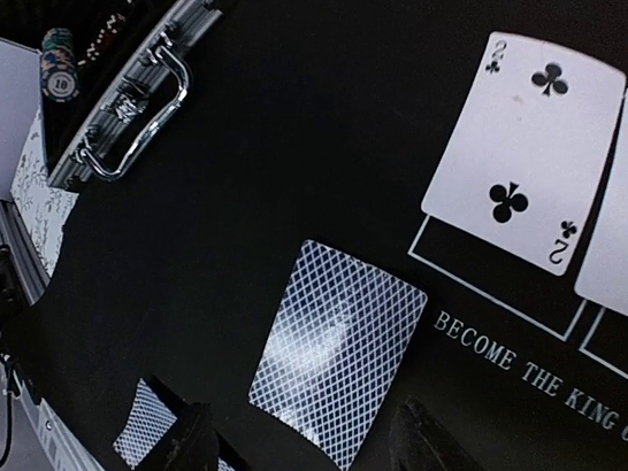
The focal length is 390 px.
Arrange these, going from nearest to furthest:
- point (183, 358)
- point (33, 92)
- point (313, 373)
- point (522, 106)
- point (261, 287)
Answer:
point (522, 106) → point (313, 373) → point (261, 287) → point (183, 358) → point (33, 92)

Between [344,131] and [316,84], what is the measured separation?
0.101 feet

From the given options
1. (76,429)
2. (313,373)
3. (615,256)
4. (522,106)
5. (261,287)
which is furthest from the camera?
(76,429)

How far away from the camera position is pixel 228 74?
0.211 meters

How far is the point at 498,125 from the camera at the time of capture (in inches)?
5.35

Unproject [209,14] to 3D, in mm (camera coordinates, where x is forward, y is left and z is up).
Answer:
(216, 66, 141)

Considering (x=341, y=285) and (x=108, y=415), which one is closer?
(x=341, y=285)

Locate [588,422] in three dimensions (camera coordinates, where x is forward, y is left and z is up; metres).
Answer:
(0.108, -0.100, -0.069)

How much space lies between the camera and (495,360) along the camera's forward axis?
0.424 ft

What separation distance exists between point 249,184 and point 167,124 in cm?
8.6

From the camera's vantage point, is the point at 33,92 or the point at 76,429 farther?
the point at 33,92

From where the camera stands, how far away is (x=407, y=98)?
0.157 metres

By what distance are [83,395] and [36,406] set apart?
0.411 ft

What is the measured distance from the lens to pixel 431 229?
5.80 inches

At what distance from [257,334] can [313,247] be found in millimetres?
52

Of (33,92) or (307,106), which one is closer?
(307,106)

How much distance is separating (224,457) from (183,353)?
2.47 inches

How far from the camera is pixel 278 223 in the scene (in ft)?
0.596

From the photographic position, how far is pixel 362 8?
0.172 meters

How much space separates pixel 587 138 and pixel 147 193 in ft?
0.783

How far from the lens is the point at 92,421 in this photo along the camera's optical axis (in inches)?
9.70

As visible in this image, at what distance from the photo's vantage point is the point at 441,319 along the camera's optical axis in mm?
141

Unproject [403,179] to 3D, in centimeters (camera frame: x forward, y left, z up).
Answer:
(15.5, -3.6, 2.2)
